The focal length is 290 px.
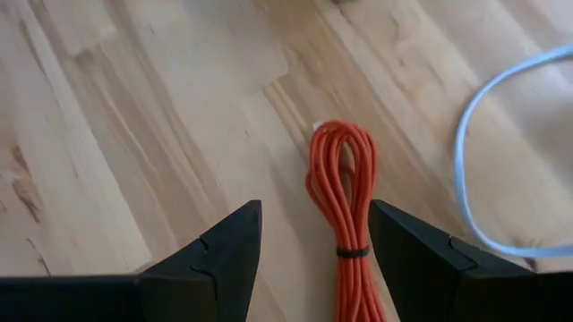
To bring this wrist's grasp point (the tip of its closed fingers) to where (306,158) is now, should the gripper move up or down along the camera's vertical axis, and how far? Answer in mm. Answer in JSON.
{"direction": "up", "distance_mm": 20}

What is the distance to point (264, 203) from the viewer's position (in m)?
0.167

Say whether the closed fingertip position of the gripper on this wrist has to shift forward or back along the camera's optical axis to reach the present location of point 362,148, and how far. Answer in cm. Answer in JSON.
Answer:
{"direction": "forward", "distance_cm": 4.1}

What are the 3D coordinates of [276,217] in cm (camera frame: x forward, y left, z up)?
(16.5, 0.9, -3.2)

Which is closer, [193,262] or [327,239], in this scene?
[193,262]

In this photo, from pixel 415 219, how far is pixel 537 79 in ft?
0.502

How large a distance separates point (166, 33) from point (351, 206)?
0.528 ft

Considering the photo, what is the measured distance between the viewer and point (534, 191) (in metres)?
0.159

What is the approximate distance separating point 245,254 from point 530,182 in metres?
0.167

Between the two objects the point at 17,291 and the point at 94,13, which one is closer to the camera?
the point at 17,291

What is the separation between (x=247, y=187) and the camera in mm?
169

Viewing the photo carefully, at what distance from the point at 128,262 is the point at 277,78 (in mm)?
139

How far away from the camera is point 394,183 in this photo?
0.165 meters

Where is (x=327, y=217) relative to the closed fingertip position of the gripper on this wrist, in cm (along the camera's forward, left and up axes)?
(5.0, -0.9, -1.2)

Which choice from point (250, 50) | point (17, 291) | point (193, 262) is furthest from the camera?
point (250, 50)

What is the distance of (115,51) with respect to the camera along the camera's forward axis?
0.621ft

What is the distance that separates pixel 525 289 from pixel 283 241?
12.8 cm

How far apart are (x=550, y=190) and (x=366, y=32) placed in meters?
0.139

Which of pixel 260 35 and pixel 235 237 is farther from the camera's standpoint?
pixel 260 35

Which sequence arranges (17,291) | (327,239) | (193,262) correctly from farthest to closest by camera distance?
(327,239) > (193,262) > (17,291)

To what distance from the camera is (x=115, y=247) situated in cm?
16.6

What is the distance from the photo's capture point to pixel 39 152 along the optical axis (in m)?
0.178

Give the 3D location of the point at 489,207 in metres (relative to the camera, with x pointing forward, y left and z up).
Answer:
(0.160, -0.109, -0.025)

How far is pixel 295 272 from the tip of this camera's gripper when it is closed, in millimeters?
66

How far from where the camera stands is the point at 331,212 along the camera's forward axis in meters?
0.150

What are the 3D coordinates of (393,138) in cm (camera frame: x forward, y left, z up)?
(17.0, -5.9, 1.4)

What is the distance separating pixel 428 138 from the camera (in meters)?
0.169
